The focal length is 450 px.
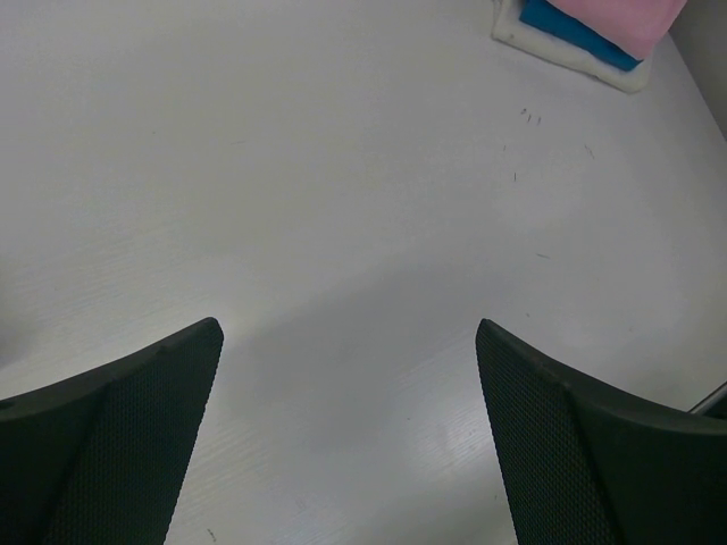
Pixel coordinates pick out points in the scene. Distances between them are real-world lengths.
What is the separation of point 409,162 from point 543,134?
0.185m

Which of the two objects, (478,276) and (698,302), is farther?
(698,302)

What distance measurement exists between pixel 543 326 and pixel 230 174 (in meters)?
0.368

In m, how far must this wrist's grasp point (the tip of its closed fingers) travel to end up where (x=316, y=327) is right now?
0.282

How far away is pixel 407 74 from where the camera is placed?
0.502 m

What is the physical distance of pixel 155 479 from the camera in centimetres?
10.3

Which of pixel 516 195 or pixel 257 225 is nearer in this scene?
pixel 257 225

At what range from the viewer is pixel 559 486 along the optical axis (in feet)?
0.279

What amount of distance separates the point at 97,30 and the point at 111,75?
0.158ft

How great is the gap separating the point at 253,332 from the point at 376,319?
0.119 meters

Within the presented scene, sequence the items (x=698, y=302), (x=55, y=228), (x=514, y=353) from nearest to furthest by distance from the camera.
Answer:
(x=514, y=353)
(x=55, y=228)
(x=698, y=302)

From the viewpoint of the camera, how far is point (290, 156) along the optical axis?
44.9 cm

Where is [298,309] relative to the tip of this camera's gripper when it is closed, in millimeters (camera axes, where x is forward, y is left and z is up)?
(275, 56, -14)

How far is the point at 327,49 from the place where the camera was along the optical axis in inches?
18.91

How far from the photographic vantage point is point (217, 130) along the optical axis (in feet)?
1.422

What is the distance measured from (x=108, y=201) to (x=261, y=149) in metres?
0.148

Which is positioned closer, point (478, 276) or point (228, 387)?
point (228, 387)

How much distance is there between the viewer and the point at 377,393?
43.1 cm

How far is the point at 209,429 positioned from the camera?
387mm

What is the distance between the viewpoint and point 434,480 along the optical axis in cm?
43.2

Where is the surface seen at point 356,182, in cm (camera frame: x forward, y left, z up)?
(46.2, 0.8, 9.8)

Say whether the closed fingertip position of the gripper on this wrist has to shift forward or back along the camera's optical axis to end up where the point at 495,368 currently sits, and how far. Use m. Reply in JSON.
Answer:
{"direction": "back", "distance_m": 0.025}

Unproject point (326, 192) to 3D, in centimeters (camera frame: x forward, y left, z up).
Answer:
(45.2, 3.7, 8.5)

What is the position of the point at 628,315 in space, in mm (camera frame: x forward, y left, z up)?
(527, -316, -46)

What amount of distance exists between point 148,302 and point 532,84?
0.500 m

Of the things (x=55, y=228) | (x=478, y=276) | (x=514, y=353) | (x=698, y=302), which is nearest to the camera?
(x=514, y=353)

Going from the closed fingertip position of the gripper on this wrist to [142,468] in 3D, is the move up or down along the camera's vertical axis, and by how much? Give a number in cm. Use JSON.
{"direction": "down", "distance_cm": 2.6}
